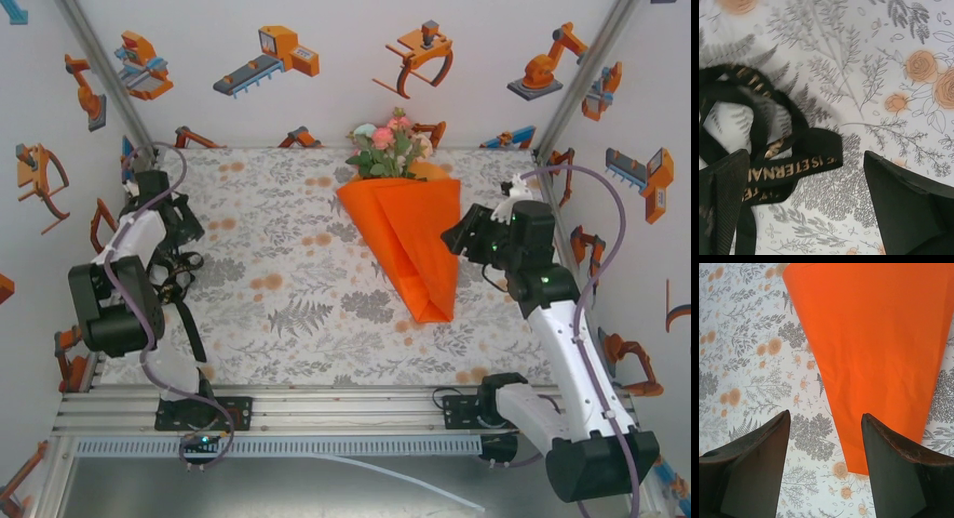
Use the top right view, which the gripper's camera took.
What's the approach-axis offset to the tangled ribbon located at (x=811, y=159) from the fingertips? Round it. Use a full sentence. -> Only counting the approach direction, the tangled ribbon located at (x=811, y=159) is forward of the fingertip plane by 1 inch.
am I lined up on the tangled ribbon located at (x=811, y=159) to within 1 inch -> No.
